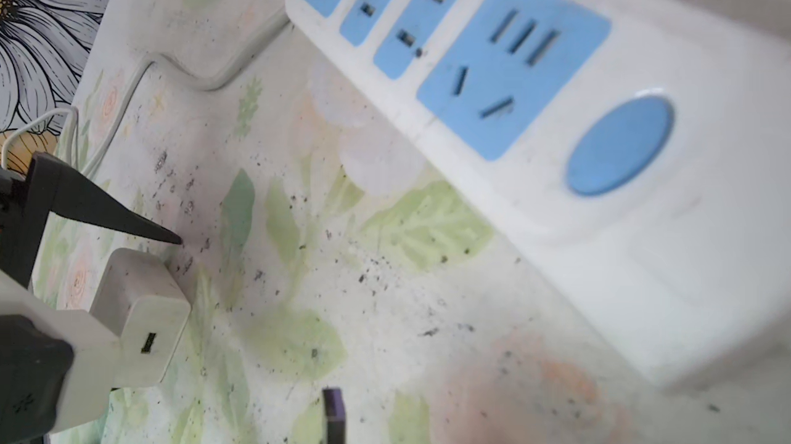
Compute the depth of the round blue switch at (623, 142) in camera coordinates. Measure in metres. 0.082 metres
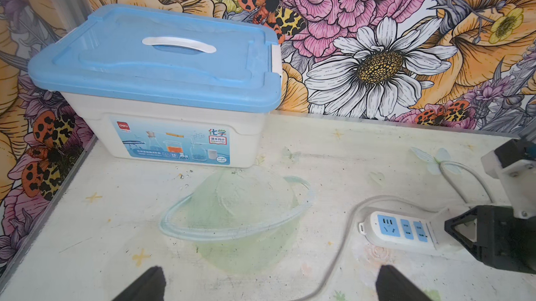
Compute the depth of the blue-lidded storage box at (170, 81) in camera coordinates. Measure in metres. 0.301 metres
